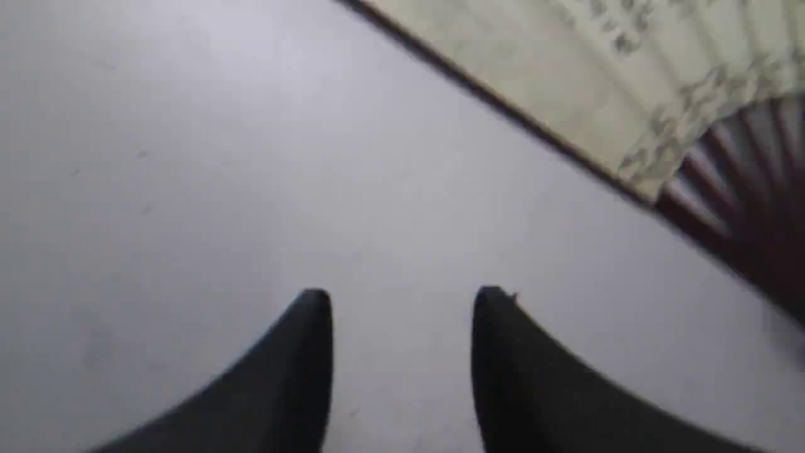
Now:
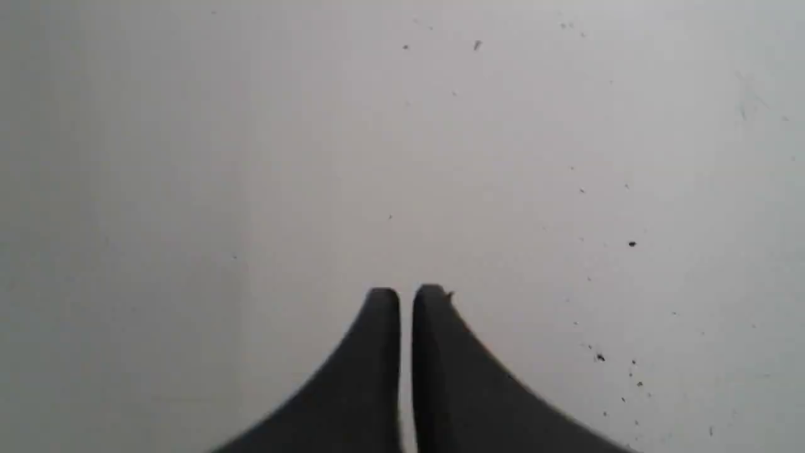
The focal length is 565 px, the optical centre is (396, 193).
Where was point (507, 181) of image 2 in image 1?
out of view
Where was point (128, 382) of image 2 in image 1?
out of view
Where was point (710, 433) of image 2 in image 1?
out of view
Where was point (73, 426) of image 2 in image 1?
out of view
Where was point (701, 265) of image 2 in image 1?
out of view
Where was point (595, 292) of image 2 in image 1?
out of view
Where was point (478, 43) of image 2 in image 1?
out of view
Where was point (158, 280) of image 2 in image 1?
out of view
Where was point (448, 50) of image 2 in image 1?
out of view
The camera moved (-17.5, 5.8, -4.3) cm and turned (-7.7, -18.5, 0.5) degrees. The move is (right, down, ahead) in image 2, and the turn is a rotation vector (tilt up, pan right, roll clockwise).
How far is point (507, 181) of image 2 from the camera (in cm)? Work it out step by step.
Match in image 1: out of view, so can't triangulate
Estimated depth ≈ 24.0 cm
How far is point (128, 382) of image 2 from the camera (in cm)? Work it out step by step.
Match in image 1: out of view, so can't triangulate
Estimated depth ≈ 24.1 cm
